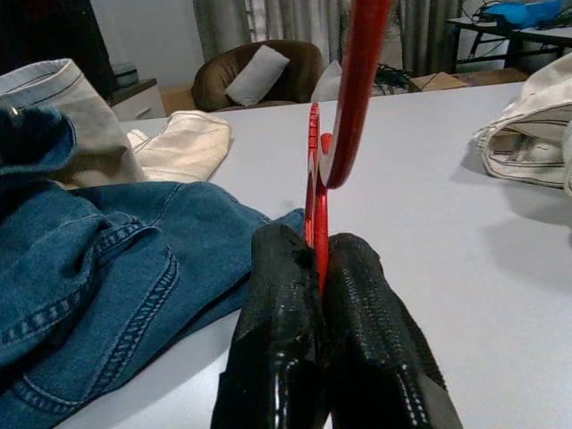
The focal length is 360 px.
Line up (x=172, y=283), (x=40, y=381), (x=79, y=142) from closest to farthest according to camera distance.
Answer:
(x=40, y=381) → (x=172, y=283) → (x=79, y=142)

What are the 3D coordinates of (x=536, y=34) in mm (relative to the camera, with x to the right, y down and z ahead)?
(813, -573, 1187)

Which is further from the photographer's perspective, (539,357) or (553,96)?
(553,96)

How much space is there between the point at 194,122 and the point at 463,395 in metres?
0.503

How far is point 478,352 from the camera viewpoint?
202 mm

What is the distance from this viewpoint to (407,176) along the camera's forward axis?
0.405 m

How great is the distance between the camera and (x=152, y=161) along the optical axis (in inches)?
18.04

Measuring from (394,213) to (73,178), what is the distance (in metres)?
0.302

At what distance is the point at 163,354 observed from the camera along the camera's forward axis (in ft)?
0.751

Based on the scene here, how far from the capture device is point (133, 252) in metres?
0.248

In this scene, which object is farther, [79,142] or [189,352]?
[79,142]

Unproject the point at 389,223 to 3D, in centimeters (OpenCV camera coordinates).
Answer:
(9.2, 1.2, 32.6)

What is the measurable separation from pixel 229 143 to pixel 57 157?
35.2 cm

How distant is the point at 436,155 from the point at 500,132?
7.6 cm

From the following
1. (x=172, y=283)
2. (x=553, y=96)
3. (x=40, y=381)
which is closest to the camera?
(x=40, y=381)

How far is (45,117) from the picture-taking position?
25.0 cm

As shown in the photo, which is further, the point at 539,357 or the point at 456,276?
the point at 456,276

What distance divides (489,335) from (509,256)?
3.37 inches

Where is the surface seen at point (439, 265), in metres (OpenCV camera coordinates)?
(0.113, 0.041, 0.269)

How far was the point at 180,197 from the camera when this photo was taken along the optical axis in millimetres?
338

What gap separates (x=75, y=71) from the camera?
29.7cm

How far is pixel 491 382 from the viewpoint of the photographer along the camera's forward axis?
0.187m

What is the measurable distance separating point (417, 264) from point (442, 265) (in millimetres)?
18
